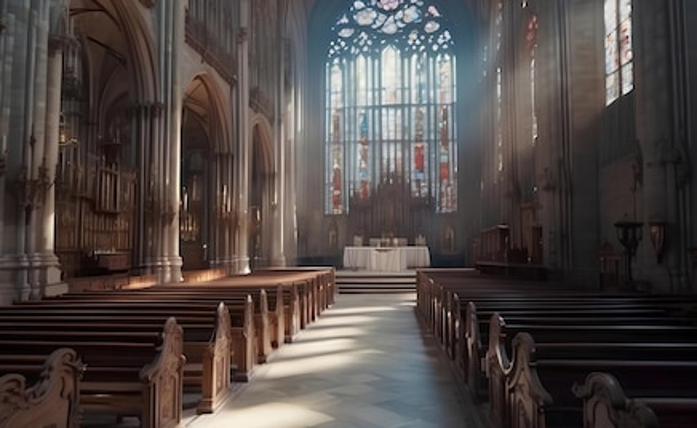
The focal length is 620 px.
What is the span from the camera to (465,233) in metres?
31.3

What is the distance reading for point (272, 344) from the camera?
9301mm

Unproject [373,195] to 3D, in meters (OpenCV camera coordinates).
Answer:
(1.26, -0.96, 31.40)

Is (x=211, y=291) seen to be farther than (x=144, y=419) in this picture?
Yes

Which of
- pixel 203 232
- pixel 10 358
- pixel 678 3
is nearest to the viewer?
pixel 10 358

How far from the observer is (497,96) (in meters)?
25.3

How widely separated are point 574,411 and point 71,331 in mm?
4254

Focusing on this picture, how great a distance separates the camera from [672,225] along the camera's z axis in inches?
381

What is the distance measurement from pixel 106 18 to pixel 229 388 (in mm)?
14158

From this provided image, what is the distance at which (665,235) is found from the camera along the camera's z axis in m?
9.75

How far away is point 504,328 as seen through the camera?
4.95m

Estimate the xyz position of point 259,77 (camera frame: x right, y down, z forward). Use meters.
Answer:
(-3.76, -5.80, 25.84)

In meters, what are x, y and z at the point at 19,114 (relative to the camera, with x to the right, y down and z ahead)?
(-5.09, -1.55, 9.48)

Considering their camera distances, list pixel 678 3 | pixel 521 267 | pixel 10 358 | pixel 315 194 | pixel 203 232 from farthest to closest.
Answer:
1. pixel 315 194
2. pixel 203 232
3. pixel 521 267
4. pixel 678 3
5. pixel 10 358

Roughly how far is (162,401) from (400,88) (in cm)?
2994

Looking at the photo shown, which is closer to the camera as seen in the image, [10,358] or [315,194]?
[10,358]

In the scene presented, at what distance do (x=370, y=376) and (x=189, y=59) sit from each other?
13027 mm

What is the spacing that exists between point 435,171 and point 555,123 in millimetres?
17372

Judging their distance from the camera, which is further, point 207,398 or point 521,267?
point 521,267

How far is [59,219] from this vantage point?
13.4 meters

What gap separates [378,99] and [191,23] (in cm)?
1674

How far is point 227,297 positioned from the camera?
340 inches

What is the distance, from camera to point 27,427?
9.70 ft
